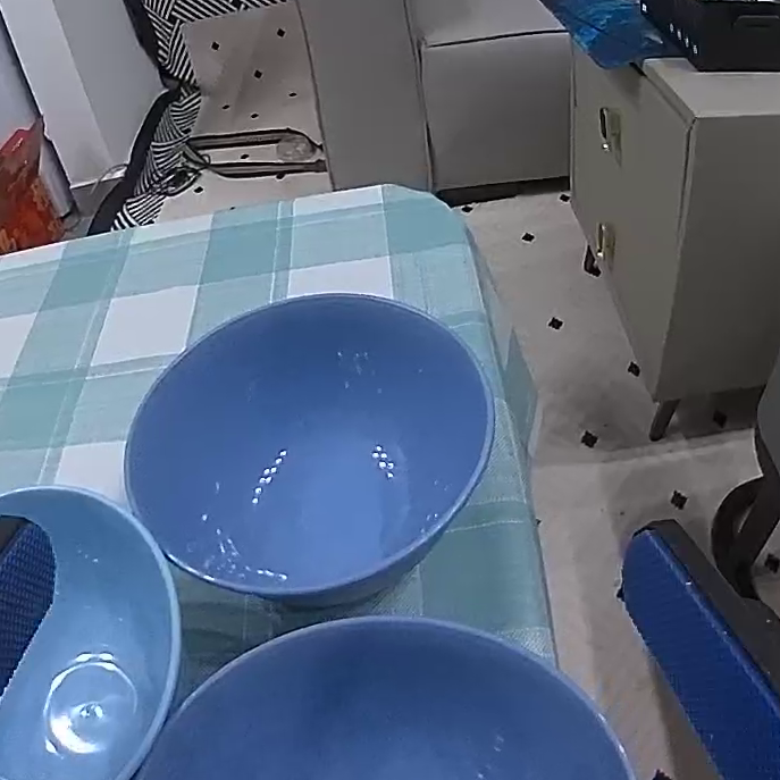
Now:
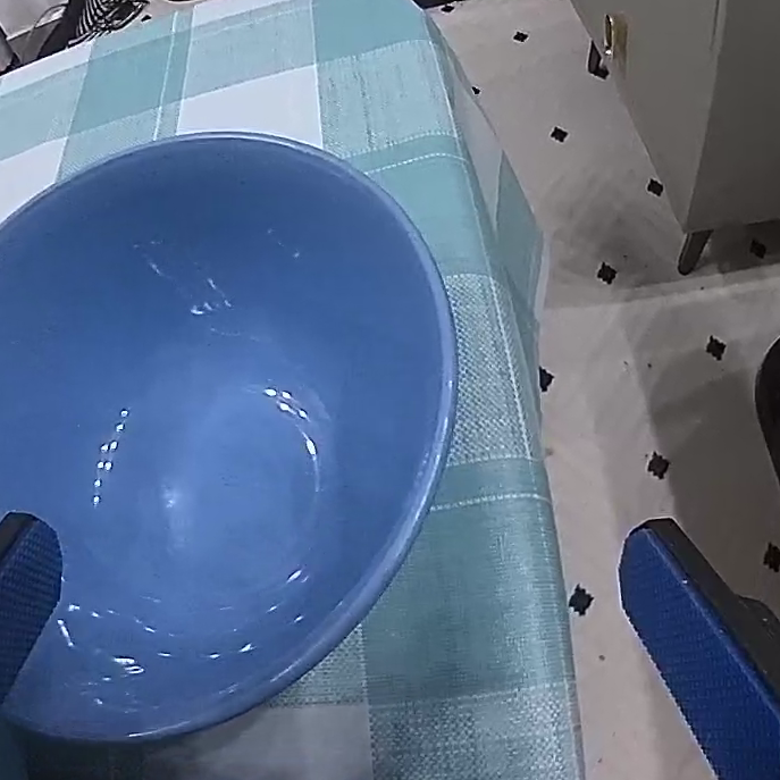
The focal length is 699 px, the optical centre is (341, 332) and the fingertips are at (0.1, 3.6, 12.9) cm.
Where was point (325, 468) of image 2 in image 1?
[404, 501]
